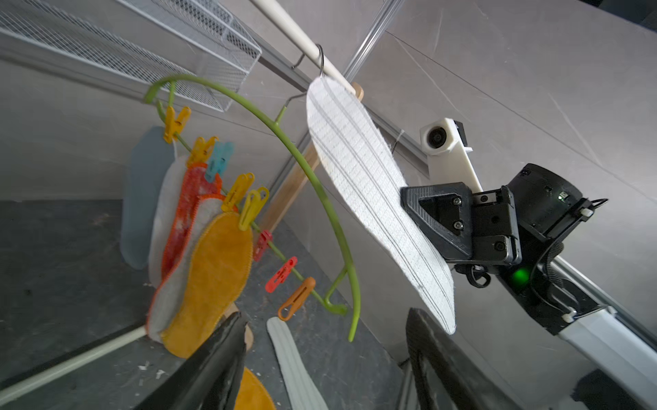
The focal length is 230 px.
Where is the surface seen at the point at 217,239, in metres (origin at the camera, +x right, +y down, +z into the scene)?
(-0.144, 0.053, 0.298)

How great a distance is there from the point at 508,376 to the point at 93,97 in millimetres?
1066

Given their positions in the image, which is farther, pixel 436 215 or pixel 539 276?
pixel 539 276

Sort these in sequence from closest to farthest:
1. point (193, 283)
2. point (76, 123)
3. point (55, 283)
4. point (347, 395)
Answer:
point (193, 283) < point (55, 283) < point (76, 123) < point (347, 395)

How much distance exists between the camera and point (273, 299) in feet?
1.821

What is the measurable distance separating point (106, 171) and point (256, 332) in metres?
0.438

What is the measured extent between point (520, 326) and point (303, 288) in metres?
0.633

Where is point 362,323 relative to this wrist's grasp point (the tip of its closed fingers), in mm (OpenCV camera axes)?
(105, 309, 595)

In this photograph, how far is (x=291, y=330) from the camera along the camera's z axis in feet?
1.702

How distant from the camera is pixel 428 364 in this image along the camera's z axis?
7.7 cm

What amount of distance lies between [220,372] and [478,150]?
0.719 metres

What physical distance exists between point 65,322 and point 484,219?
1.717 ft

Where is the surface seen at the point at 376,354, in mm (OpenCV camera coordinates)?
(134, 409, 630)

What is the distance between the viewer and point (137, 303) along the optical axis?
0.376m

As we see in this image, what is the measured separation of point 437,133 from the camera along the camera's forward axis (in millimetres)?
243

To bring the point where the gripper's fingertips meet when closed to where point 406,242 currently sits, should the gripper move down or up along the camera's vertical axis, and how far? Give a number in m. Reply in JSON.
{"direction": "up", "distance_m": 0.019}

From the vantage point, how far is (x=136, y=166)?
1.126 ft

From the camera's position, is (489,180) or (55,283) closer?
(55,283)

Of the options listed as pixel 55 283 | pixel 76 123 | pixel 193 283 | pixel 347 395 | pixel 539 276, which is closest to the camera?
pixel 539 276

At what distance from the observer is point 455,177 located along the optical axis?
232mm

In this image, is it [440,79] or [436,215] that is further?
[440,79]

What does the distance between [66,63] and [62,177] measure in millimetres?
195

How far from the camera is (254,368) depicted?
414 millimetres

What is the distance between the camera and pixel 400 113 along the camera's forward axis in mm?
717

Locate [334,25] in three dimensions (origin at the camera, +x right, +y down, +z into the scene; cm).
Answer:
(2.0, -44.9, 64.3)

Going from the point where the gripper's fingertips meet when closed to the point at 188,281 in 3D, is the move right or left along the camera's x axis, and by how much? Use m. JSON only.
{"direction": "left", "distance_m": 0.189}

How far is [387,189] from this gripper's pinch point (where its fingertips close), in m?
0.101
